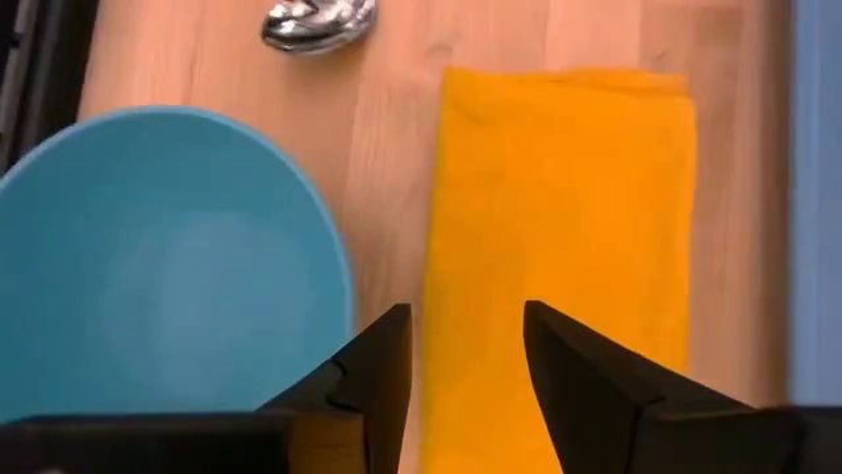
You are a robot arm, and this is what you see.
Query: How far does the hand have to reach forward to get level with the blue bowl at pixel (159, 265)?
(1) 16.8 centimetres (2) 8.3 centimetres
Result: (2)
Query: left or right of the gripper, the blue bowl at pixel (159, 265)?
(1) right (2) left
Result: (2)
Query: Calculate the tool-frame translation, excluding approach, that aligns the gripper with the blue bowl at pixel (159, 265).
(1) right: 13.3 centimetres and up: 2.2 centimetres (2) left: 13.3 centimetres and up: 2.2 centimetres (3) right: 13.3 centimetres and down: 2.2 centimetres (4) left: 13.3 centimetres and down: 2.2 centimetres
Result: (4)
